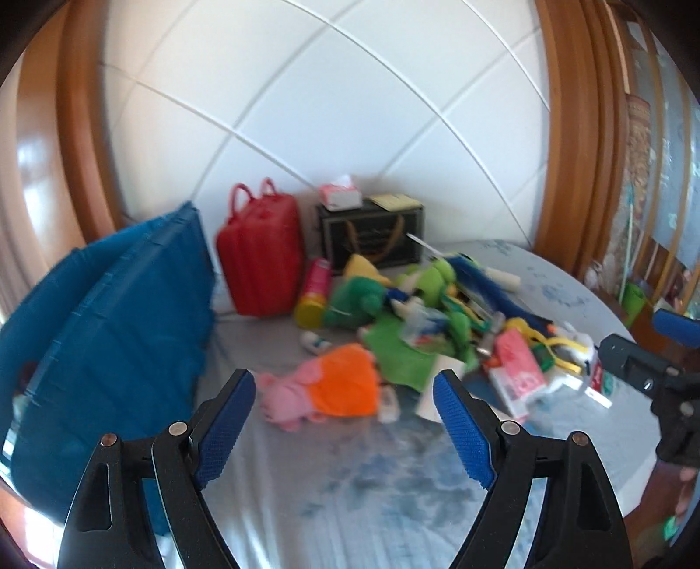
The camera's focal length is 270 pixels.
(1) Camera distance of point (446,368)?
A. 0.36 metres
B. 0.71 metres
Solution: A. 0.36 metres
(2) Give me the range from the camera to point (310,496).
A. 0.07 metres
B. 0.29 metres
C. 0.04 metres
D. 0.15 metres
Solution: B. 0.29 metres
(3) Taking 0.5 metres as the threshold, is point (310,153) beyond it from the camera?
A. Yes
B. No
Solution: A. Yes
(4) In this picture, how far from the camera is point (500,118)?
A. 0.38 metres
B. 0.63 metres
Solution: B. 0.63 metres
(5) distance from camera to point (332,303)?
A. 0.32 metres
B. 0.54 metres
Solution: B. 0.54 metres
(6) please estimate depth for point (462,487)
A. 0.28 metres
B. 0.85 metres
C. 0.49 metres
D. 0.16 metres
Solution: A. 0.28 metres
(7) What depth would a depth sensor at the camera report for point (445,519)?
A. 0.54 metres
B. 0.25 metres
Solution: B. 0.25 metres
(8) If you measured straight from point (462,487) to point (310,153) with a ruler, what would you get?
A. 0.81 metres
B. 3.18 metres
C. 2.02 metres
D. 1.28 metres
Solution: A. 0.81 metres
